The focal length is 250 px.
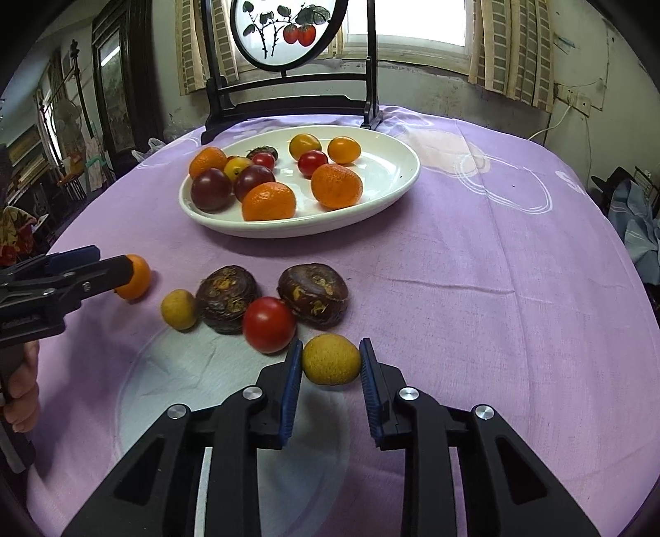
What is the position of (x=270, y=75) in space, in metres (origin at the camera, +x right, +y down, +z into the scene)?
(-0.274, -0.925, 0.841)

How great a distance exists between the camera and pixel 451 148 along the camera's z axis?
315 millimetres

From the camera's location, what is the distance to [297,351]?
0.108m

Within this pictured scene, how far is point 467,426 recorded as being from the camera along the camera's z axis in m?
0.063

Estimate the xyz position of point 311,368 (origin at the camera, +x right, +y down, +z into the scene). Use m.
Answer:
(-0.009, 0.038, 0.108)

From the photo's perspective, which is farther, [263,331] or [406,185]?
[406,185]

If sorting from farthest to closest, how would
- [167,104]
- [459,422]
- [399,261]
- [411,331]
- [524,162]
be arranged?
[167,104]
[524,162]
[399,261]
[411,331]
[459,422]

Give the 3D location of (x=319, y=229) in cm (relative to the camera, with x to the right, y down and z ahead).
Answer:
(-0.9, -3.7, 17.8)

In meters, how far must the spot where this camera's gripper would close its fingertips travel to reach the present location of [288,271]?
0.052

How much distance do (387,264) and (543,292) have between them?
0.442 ft

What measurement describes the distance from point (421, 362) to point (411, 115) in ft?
1.631

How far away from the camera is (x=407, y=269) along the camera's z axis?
0.178 meters

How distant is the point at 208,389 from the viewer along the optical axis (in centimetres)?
12.6

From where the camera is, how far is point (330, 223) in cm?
17.3

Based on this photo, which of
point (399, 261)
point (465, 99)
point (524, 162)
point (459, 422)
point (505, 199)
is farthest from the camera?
point (465, 99)

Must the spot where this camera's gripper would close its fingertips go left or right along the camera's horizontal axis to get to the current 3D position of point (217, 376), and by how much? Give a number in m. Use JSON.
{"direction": "left", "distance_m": 0.068}

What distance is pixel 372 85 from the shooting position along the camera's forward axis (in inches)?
12.99

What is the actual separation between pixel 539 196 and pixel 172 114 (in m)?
1.753

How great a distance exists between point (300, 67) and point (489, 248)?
109.8cm

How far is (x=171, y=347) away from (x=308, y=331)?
3.77 inches

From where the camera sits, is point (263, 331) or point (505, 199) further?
point (505, 199)

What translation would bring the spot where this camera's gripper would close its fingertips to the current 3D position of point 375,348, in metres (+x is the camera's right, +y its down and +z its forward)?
(0.024, 0.001, 0.009)

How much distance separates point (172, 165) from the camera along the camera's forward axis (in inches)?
13.75

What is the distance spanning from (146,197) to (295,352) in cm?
34.7

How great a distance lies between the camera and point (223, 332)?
0.495ft

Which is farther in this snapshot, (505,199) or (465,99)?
(465,99)

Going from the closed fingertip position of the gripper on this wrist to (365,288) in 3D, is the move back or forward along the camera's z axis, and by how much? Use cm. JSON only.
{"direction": "forward", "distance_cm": 3.9}
